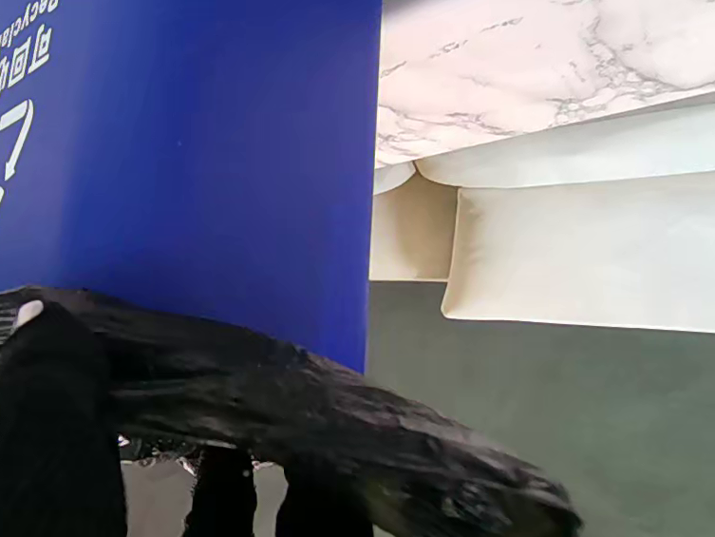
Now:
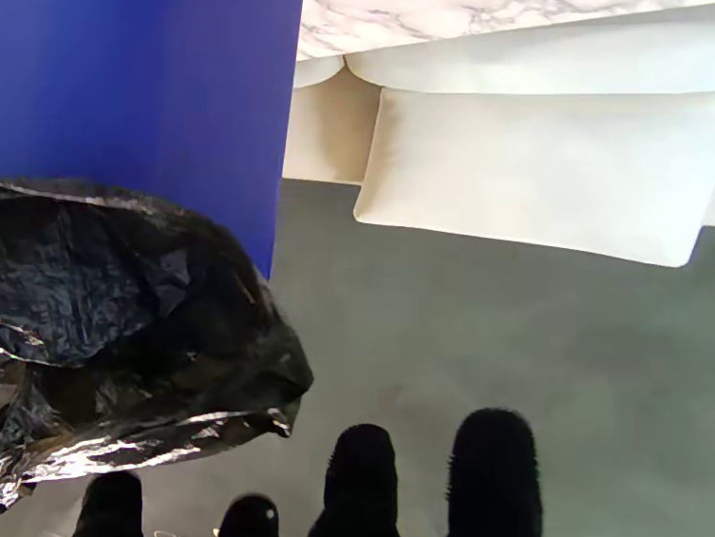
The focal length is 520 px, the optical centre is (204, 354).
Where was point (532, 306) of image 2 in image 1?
[673, 400]
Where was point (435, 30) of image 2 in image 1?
[518, 126]
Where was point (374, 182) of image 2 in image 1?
[461, 279]
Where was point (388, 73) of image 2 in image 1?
[464, 174]
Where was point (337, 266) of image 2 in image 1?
[431, 366]
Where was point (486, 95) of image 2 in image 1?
[576, 184]
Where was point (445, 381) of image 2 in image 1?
[579, 491]
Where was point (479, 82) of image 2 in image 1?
[567, 172]
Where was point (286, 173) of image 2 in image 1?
[365, 276]
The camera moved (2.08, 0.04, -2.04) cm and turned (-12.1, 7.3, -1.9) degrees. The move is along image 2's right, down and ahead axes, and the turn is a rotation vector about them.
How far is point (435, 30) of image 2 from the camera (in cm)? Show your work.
Same point in image 1: (518, 126)
Lens distortion: small
With the camera's turn undone = (518, 126) rotated by (12.1, -7.3, 1.9) degrees = (474, 13)
Parallax in x = 474 - 435 = 39 px
Pixels from centre = 474 - 204 = 270 px
Depth = (focal length · move right - pixels from centre · move ahead) / parallax = (520 · 2.08 - 270 · (-2.04)) / 39 = (1081.6 - (-550.8)) / 39 = 1632.4 / 39 = 41.9 cm
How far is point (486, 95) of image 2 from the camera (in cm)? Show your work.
Same point in image 1: (576, 184)
Lens distortion: small
With the camera's turn undone = (576, 184) rotated by (12.1, -7.3, 1.9) degrees = (519, 84)
Parallax in x = 519 - 486 = 33 px
Pixels from centre = 519 - 204 = 315 px
Depth = (focal length · move right - pixels from centre · move ahead) / parallax = (520 · 2.08 - 315 · (-2.04)) / 33 = (1081.6 - (-642.6)) / 33 = 1724.2 / 33 = 52.2 cm
